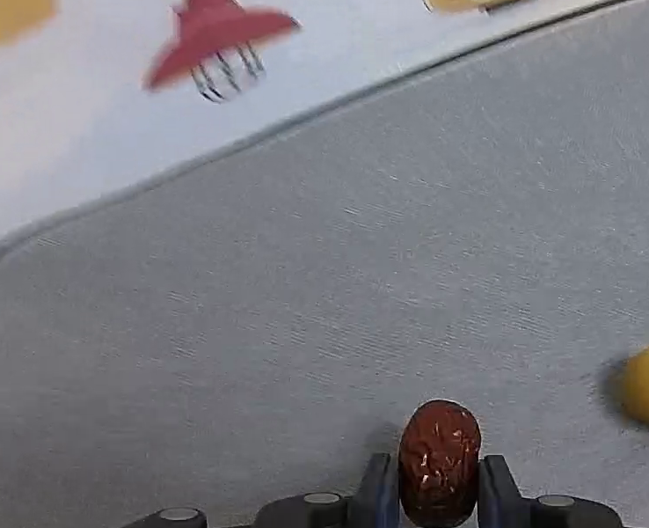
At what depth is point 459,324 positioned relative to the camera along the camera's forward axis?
213mm

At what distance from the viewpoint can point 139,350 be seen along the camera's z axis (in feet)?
0.758

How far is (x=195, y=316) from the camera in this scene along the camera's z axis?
23.4 centimetres

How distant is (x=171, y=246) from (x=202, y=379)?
61 mm

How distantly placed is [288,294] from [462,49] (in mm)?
144

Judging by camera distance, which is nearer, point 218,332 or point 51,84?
point 218,332

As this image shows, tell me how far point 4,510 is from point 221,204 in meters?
0.145

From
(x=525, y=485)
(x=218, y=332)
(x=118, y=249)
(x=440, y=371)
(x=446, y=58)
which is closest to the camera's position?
(x=525, y=485)

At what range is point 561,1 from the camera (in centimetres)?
29.5

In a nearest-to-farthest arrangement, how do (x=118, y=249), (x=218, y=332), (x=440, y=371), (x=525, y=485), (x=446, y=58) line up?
(x=525, y=485) < (x=440, y=371) < (x=218, y=332) < (x=118, y=249) < (x=446, y=58)

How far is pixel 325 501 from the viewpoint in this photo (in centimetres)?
10.2

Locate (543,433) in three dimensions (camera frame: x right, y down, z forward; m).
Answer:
(0.066, 0.052, 0.187)

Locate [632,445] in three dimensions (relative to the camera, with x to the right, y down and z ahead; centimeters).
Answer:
(9.3, 5.5, 17.8)

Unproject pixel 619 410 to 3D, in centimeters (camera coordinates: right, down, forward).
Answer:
(9.1, 4.5, 18.5)

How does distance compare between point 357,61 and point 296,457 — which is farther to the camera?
point 357,61

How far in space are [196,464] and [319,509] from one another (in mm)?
115

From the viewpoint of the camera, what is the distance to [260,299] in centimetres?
23.3

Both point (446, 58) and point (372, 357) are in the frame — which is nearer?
point (372, 357)

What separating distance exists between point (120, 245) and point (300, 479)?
124 mm

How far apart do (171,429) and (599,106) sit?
21.2 cm

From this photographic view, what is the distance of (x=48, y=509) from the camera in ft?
0.666

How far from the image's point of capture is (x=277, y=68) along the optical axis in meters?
0.302

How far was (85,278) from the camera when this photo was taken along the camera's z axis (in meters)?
0.254
